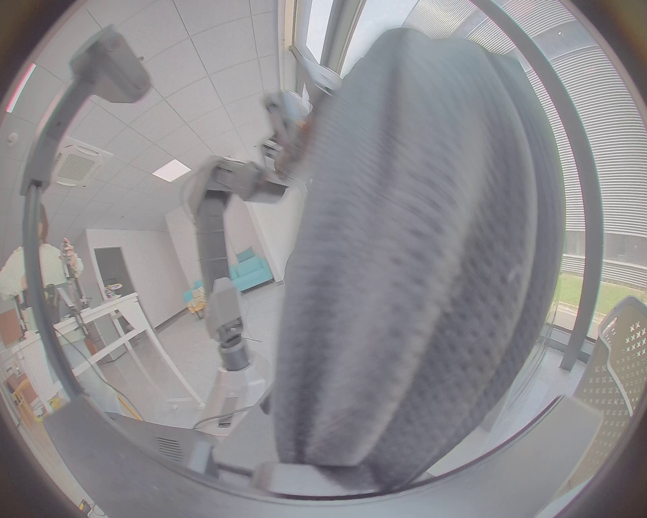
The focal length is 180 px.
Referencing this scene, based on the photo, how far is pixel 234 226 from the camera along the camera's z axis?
14.891 ft

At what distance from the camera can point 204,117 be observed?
6.282ft

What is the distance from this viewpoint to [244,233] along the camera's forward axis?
4588 millimetres
